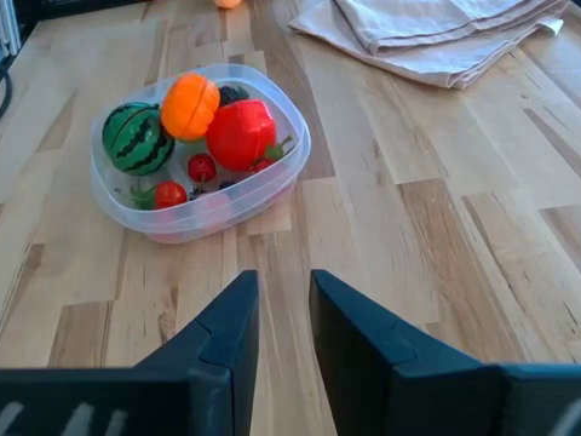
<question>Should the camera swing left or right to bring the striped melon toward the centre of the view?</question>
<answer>Left</answer>
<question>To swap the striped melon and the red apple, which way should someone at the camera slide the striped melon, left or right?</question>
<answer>Right</answer>
